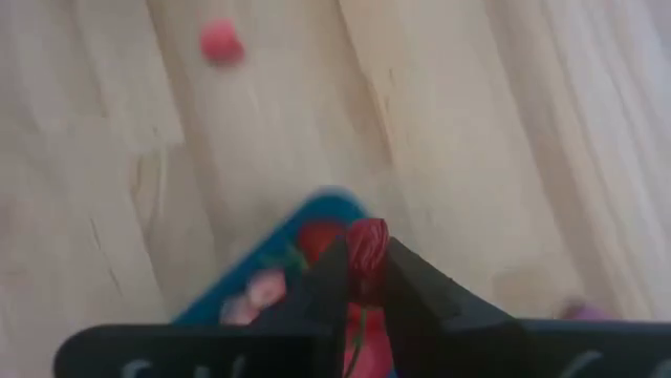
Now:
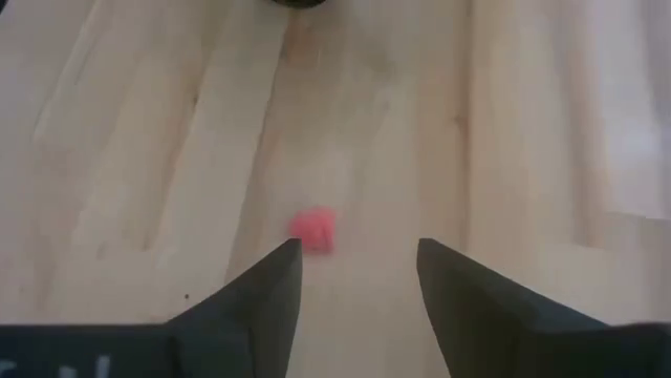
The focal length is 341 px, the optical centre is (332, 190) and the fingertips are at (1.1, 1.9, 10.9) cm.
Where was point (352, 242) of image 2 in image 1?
[258, 42]
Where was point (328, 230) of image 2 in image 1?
[233, 35]
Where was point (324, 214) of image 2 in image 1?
[225, 24]
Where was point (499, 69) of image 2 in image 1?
out of view
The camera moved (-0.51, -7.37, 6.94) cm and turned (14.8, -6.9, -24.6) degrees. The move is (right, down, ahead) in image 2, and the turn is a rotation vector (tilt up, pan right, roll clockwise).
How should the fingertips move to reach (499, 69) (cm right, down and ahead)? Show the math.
Match in image 1: out of view, so can't triangulate
Depth by eye ≈ 25.1 cm
Right of the camera = (x − centre x) × depth ÷ focal length = (499 − 332) × 25.1 ÷ 341 = 12.3 cm
Down from the camera = (y − centre y) × depth ÷ focal length = (69 − 190) × 25.1 ÷ 341 = -8.9 cm
From the fingertips = (right, down, depth) − fingertips = (12.3, -8.9, 25.1) − (1.1, 1.9, 10.9) = (11.2, -10.8, 14.2) cm
Would the fingertips close on that exact spot? no
